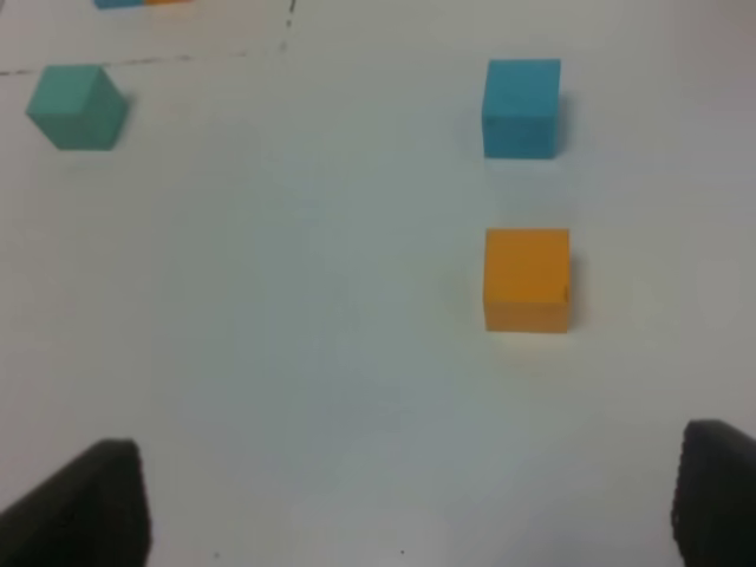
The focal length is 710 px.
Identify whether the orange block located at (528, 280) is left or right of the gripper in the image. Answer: right
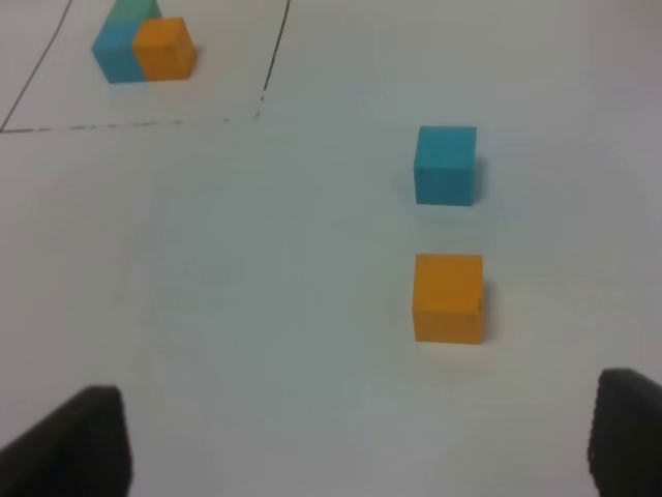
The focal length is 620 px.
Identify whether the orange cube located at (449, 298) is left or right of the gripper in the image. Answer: right
